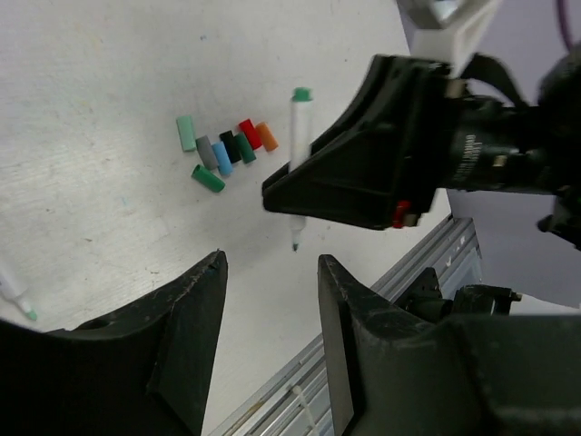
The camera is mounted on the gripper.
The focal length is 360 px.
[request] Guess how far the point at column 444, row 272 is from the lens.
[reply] 63.4 cm, roughly.
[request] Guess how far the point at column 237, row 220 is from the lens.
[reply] 35.5 cm, roughly.
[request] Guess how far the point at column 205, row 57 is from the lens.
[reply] 34.4 cm, roughly.
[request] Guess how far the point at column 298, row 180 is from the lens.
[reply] 22.3 cm, roughly.
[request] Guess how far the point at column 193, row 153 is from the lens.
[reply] 32.8 cm, roughly.
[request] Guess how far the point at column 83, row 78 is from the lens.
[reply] 27.1 cm, roughly.
